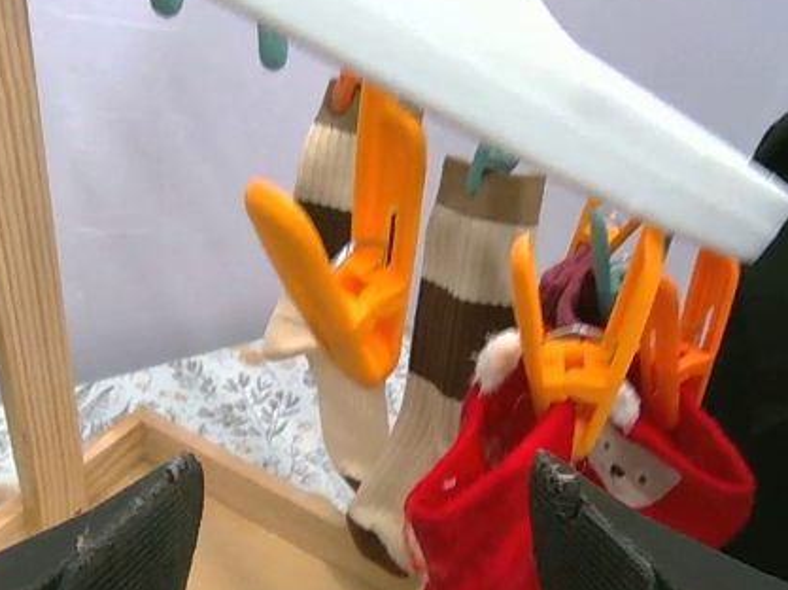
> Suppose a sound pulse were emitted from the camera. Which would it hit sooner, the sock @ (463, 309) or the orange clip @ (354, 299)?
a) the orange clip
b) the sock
a
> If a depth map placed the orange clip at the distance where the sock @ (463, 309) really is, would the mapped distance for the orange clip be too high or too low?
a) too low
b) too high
b
